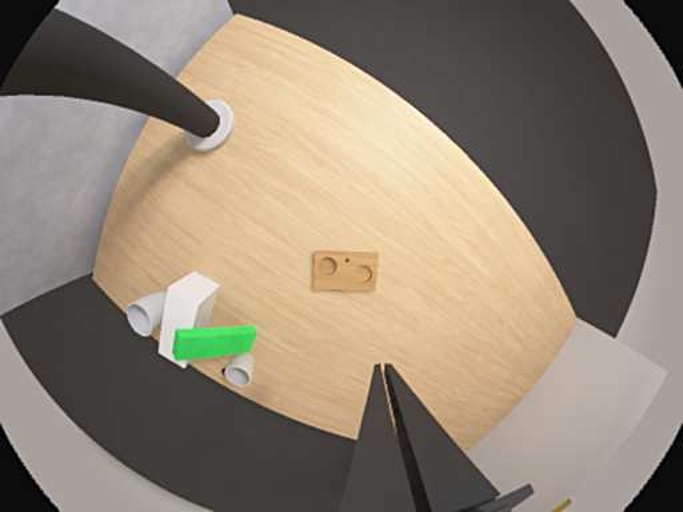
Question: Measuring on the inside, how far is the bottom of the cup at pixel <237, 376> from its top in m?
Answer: 0.05 metres

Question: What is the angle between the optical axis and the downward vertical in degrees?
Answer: 13 deg

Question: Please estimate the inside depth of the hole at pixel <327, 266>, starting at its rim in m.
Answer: 0.01 metres

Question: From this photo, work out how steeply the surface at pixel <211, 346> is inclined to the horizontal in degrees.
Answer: 47 deg

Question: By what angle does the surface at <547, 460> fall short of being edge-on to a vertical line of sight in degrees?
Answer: 0 deg

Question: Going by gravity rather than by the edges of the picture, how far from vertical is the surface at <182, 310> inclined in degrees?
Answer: 90 deg

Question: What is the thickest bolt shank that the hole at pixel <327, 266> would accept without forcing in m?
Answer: 0.03 metres

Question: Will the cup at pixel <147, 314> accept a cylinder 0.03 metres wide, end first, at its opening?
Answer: yes

